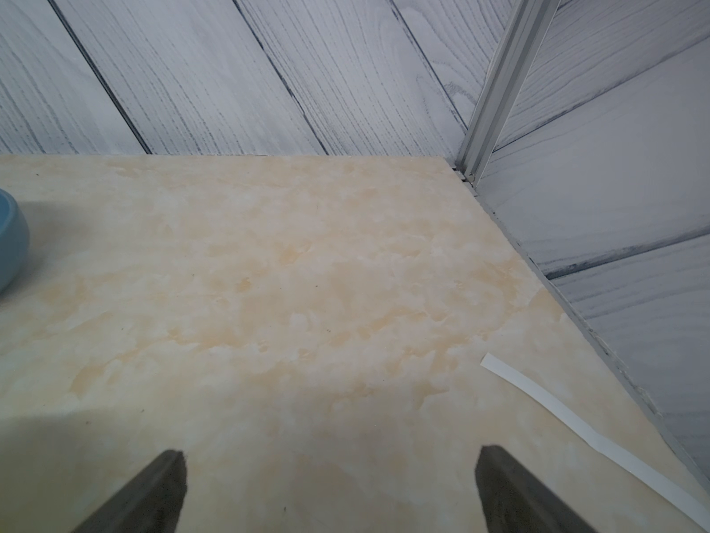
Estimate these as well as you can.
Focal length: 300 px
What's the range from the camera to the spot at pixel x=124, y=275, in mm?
214 mm
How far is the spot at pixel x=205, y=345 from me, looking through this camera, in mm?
188 mm
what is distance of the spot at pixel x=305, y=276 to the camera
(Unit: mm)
244 mm
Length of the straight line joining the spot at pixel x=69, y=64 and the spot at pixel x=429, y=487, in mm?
472 mm
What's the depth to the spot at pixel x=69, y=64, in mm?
290 mm
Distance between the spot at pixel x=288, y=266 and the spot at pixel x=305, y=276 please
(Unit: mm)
18 mm
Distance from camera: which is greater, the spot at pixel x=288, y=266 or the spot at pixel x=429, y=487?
the spot at pixel x=288, y=266
